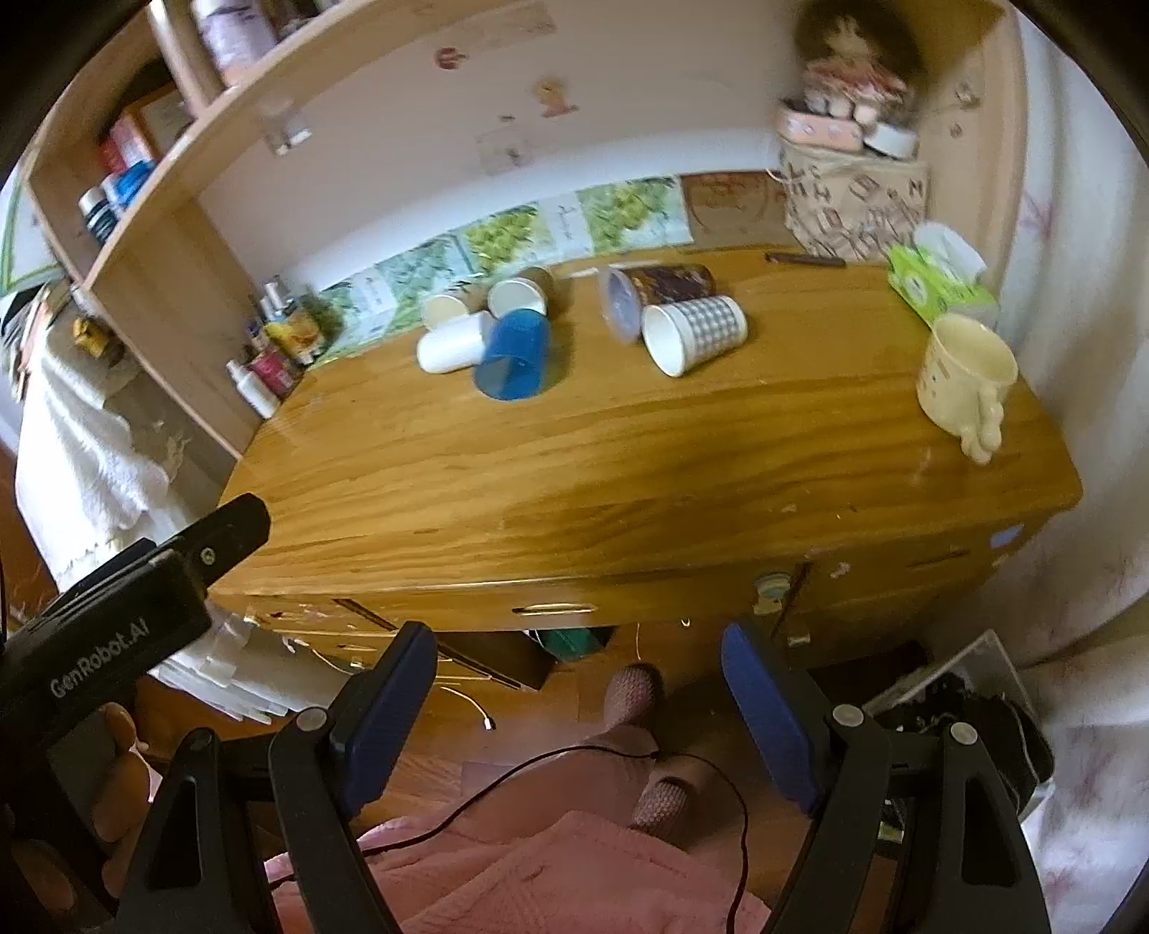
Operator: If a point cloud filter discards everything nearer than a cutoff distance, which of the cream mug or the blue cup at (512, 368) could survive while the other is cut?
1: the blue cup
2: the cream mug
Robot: 1
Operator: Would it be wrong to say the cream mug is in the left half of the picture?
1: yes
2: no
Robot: 1
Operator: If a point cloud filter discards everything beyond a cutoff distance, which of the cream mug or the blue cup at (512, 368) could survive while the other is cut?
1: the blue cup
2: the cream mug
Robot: 2
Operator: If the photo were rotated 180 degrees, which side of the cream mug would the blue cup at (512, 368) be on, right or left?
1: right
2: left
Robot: 1
